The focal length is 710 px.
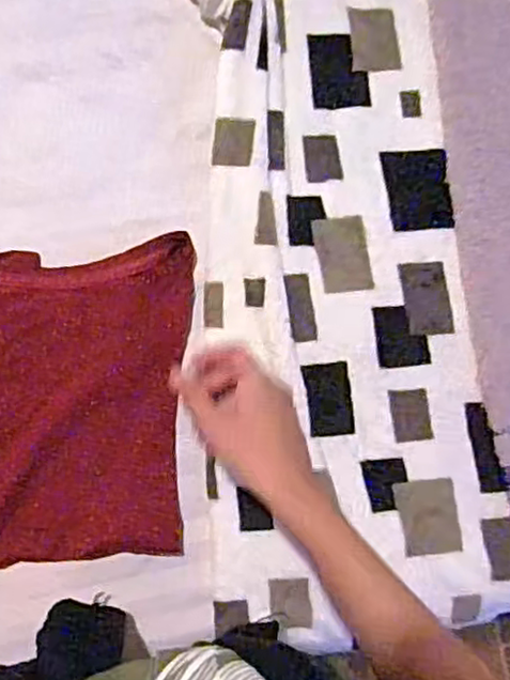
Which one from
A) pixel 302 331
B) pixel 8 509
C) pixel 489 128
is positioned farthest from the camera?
pixel 489 128

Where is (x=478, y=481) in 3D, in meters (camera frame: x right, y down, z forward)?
(0.172, 0.113, 0.591)

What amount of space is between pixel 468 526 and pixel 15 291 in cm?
39.6

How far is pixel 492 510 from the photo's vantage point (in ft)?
1.935

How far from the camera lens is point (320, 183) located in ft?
1.917

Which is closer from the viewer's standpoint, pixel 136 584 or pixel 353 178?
pixel 136 584

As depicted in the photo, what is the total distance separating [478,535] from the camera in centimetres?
58.8

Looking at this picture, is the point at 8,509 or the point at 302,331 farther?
the point at 302,331

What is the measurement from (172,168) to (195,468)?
0.233 m

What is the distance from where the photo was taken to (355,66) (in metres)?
0.598

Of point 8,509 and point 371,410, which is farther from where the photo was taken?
point 371,410

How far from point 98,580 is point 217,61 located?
40.3 cm

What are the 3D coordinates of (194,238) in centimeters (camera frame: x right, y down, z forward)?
(-5.0, -7.8, 55.1)

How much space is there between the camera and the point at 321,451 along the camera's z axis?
56.2cm

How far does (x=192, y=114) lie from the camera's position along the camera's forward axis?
1.802 ft

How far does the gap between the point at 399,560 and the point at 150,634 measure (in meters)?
0.201

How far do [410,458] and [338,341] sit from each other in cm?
10.8

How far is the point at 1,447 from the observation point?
49.9cm

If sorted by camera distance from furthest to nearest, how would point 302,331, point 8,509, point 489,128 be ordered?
point 489,128 → point 302,331 → point 8,509

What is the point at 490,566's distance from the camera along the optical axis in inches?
23.13

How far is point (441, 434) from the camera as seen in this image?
58.9cm

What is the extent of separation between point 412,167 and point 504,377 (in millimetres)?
183

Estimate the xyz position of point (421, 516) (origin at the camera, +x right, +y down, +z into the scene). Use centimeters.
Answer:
(12.7, 14.0, 58.0)
